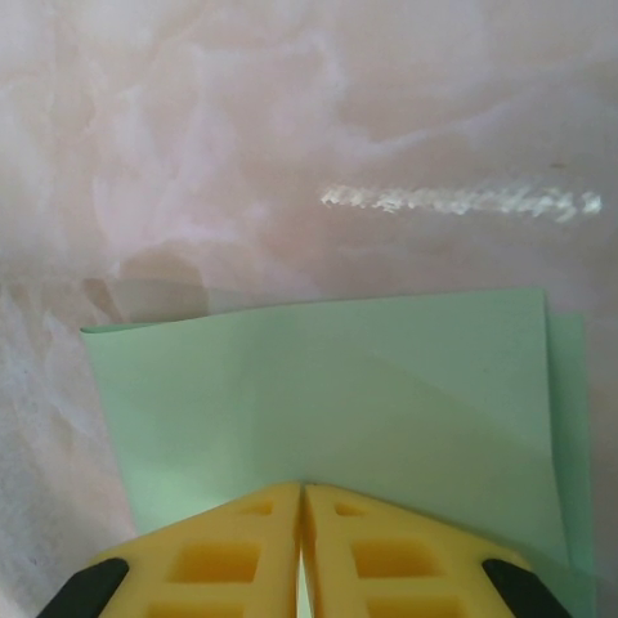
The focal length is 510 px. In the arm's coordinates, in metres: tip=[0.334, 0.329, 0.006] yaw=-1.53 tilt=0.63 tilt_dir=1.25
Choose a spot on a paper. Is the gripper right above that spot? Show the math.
Paper: pixel (344, 399)
Spot straight below the gripper: (309, 505)
Offset right in the picture ≈ 0.009 m
Offset up in the picture ≈ 0.024 m
Picture right, in the arm's axes = (cos(yaw), sin(yaw)) = (cos(-1.53), sin(-1.53)) = (0.041, -0.999)
Picture up, in the arm's axes = (-sin(yaw), cos(yaw)) = (0.999, 0.041)
Move = offset right · picture right + offset up · picture up = 0.009 · (0.041, -0.999) + 0.024 · (0.999, 0.041) = (0.024, -0.008) m
New position = tip + move = (0.334, 0.329) + (0.024, -0.008) = (0.358, 0.321) m
Length of the move = √(0.024² + (-0.008)²) = 0.025 m
Lined up (within 0.02 m)? 0.025 ≥ 0.02, so no
